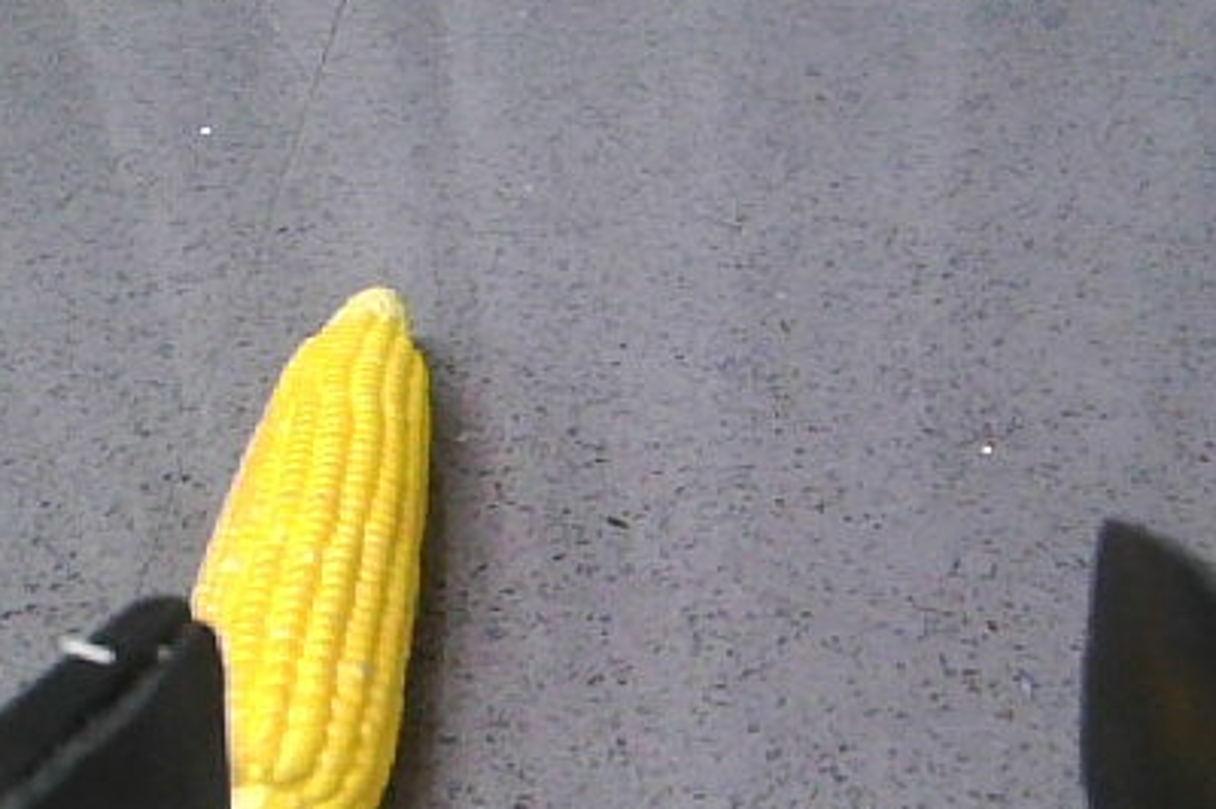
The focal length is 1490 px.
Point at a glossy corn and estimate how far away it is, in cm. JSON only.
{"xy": [311, 576], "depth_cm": 32.8}
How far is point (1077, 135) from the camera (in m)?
0.56
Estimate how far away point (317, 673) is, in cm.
30.8
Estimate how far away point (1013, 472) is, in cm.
41.2
